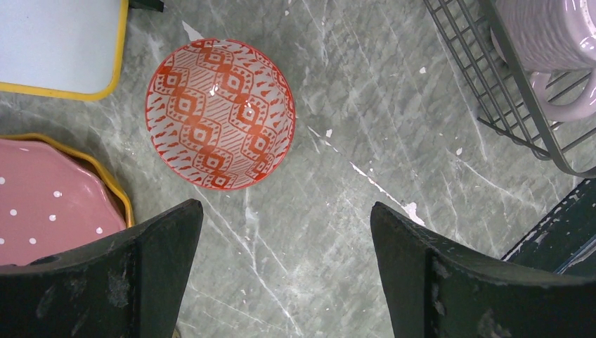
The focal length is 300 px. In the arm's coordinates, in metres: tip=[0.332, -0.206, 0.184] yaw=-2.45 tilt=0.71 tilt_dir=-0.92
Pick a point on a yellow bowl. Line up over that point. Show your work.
Yellow bowl: pixel (86, 160)
Going straight down, the gripper lands at: (285, 158)
Error right in the picture ≈ -0.190 m
Error up in the picture ≈ 0.001 m
Picture right, in the arm's axes = (cos(yaw), sin(yaw)) = (cos(-2.45), sin(-2.45)) = (-0.770, -0.638)
Picture up, in the arm's axes = (-sin(yaw), cos(yaw)) = (0.638, -0.770)
Move = error right · picture right + error up · picture up = -0.190 · (-0.770, -0.638) + 0.001 · (0.638, -0.770) = (0.147, 0.120) m
Goal = tip + move = (0.332, -0.206) + (0.147, 0.120) = (0.479, -0.086) m
Length of the move = √(0.147² + 0.120²) = 0.190 m
Lined up before the move (within 0.02 m)? 0.190 ≥ 0.02, so no
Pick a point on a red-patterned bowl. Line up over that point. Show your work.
Red-patterned bowl: pixel (220, 114)
Going straight down, the gripper lands at: (285, 158)
Error right in the picture ≈ -0.062 m
Error up in the picture ≈ 0.045 m
Picture right, in the arm's axes = (cos(yaw), sin(yaw)) = (cos(-2.45), sin(-2.45)) = (-0.770, -0.638)
Picture up, in the arm's axes = (-sin(yaw), cos(yaw)) = (0.638, -0.770)
Move = error right · picture right + error up · picture up = -0.062 · (-0.770, -0.638) + 0.045 · (0.638, -0.770) = (0.076, 0.005) m
Goal = tip + move = (0.332, -0.206) + (0.076, 0.005) = (0.408, -0.201) m
Length of the move = √(0.076² + 0.005²) = 0.076 m
Lined up before the move (within 0.02 m)? 0.076 ≥ 0.02, so no
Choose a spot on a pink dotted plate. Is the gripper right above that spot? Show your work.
Pink dotted plate: pixel (58, 214)
Going straight down, the gripper lands at: (285, 158)
Error right in the picture ≈ -0.222 m
Error up in the picture ≈ -0.053 m
Picture right, in the arm's axes = (cos(yaw), sin(yaw)) = (cos(-2.45), sin(-2.45)) = (-0.770, -0.638)
Picture up, in the arm's axes = (-sin(yaw), cos(yaw)) = (0.638, -0.770)
Move = error right · picture right + error up · picture up = -0.222 · (-0.770, -0.638) + (-0.053) · (0.638, -0.770) = (0.137, 0.182) m
Goal = tip + move = (0.332, -0.206) + (0.137, 0.182) = (0.469, -0.024) m
Length of the move = √(0.137² + 0.182²) = 0.228 m
Lined up (within 0.02 m)? 0.228 ≥ 0.02, so no
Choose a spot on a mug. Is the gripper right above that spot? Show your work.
Mug: pixel (549, 24)
Going straight down, the gripper lands at: (285, 158)
Error right in the picture ≈ 0.181 m
Error up in the picture ≈ 0.109 m
Picture right, in the arm's axes = (cos(yaw), sin(yaw)) = (cos(-2.45), sin(-2.45)) = (-0.770, -0.638)
Picture up, in the arm's axes = (-sin(yaw), cos(yaw)) = (0.638, -0.770)
Move = error right · picture right + error up · picture up = 0.181 · (-0.770, -0.638) + 0.109 · (0.638, -0.770) = (-0.070, -0.199) m
Goal = tip + move = (0.332, -0.206) + (-0.070, -0.199) = (0.262, -0.405) m
Length of the move = √((-0.070)² + (-0.199)²) = 0.211 m
Lined up (within 0.02 m)? 0.211 ≥ 0.02, so no
